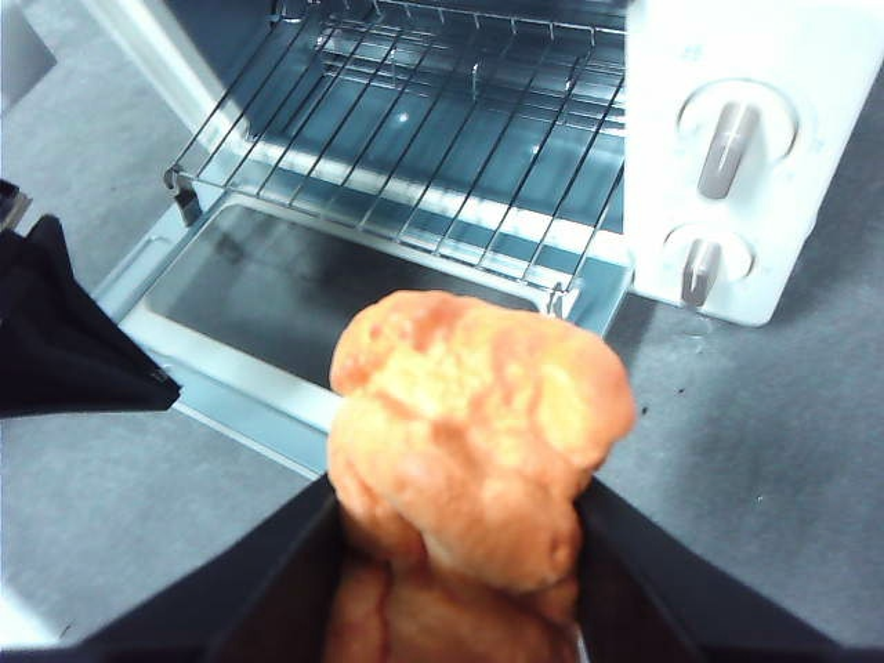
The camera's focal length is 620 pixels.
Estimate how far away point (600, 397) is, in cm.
9.2
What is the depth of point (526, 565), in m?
0.087
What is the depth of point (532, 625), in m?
0.091
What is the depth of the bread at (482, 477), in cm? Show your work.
Actual size ≈ 4.0 cm
Edges: (328, 475), (589, 480)
Apparent size = sqrt((589 - 328)^2 + (480 - 475)^2) = 261 px
Depth = focal length * actual size / apparent size = 620 * 4.0 / 261 = 9.5 cm
